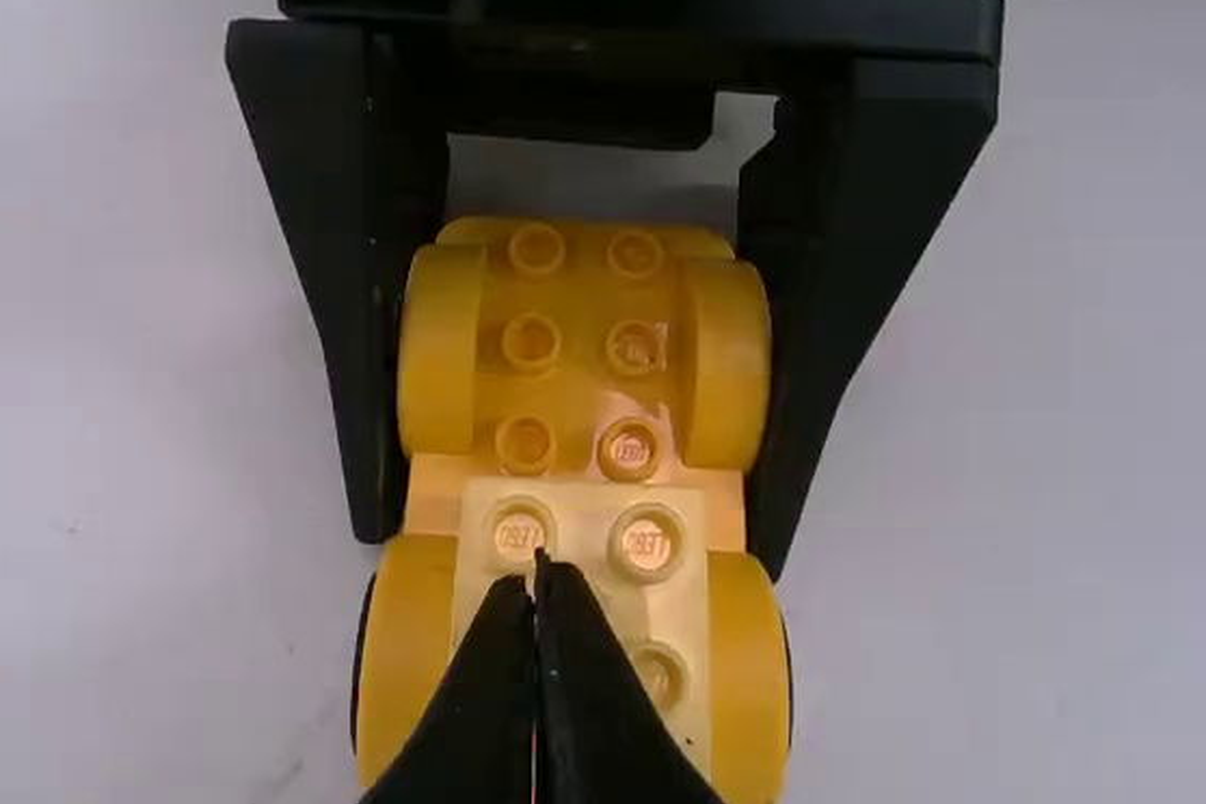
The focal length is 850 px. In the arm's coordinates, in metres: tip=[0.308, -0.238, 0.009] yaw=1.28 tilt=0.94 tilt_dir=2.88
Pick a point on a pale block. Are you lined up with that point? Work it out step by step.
Pale block: at (586, 539)
Spot straight below the gripper: (549, 657)
Gap right in the image ≈ 0.006 m
Gap up in the image ≈ 0.012 m
Image right, in the arm's axes = (cos(yaw), sin(yaw)) = (cos(1.28), sin(1.28)) = (0.287, 0.958)
Image up, in the arm's axes = (-sin(yaw), cos(yaw)) = (-0.958, 0.287)
Move = gap right × image right + gap up × image up = 0.006 × (0.287, 0.958) + 0.012 × (-0.958, 0.287) = (-0.010, 0.009) m
New position = tip + move = (0.308, -0.238) + (-0.010, 0.009) = (0.298, -0.229) m
Distance to move = √((-0.010)² + 0.009²) = 0.013 m
Lined up (within 0.02 m)? 0.013 < 0.02, so yes
